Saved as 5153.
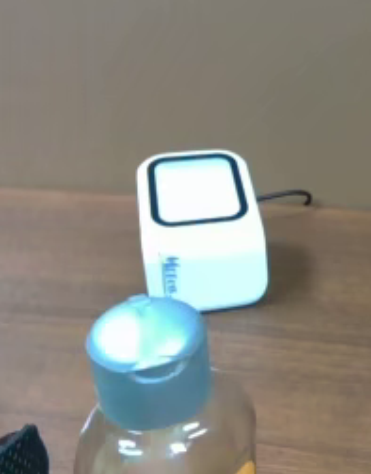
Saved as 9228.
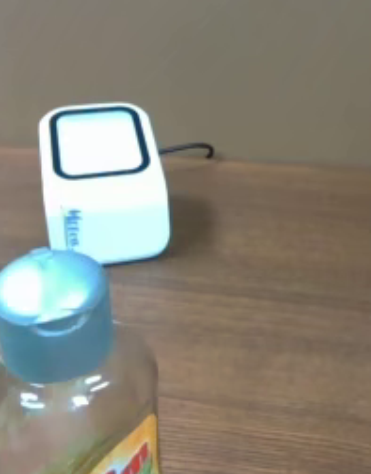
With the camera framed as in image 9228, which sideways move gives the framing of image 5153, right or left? Left
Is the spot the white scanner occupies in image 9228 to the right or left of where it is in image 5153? Left
